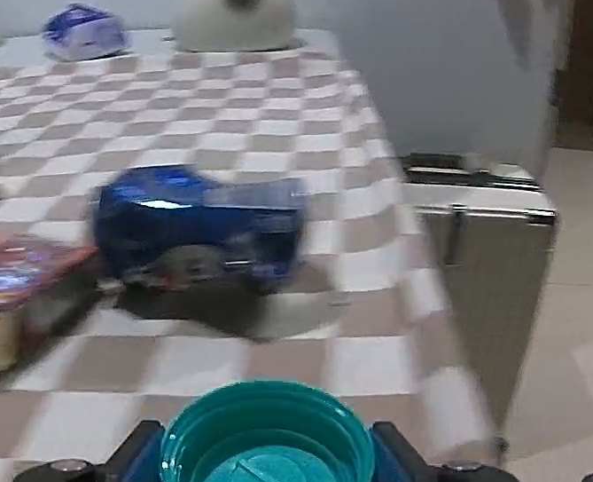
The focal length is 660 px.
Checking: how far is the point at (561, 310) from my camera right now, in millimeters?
The point at (561, 310) sits about 1716 millimeters away.
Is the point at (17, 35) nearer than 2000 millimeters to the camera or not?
Yes.
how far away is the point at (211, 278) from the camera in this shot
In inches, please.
Depth: 12 inches.
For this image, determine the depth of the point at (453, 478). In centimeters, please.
10 centimeters or so.
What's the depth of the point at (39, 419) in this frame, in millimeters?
The camera is 242 millimeters from the point at (39, 419).
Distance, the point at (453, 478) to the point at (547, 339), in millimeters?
I'd say 1624 millimeters.
